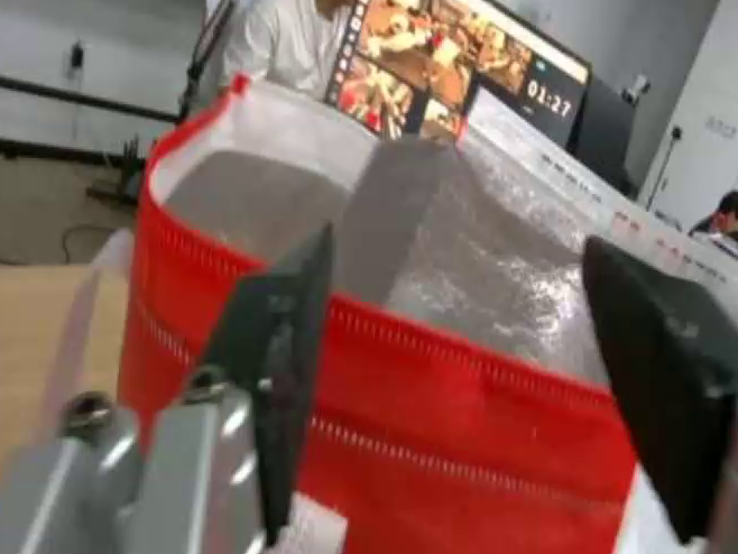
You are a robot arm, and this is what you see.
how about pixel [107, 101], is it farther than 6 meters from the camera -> no
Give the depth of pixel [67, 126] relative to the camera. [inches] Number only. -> 109.1
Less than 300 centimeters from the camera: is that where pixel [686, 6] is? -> no
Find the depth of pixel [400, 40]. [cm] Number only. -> 139.9
